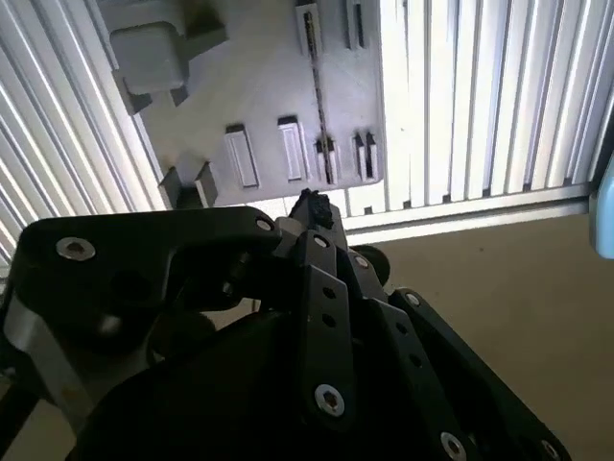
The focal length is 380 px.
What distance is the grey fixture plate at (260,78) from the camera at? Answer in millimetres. 312 millimetres
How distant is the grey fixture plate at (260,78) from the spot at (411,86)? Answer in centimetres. 12.8 centimetres
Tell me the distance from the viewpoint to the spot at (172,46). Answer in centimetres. 17.7 centimetres
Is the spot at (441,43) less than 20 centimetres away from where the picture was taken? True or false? false
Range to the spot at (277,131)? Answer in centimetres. 33.5 centimetres
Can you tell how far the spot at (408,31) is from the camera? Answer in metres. 0.301 metres
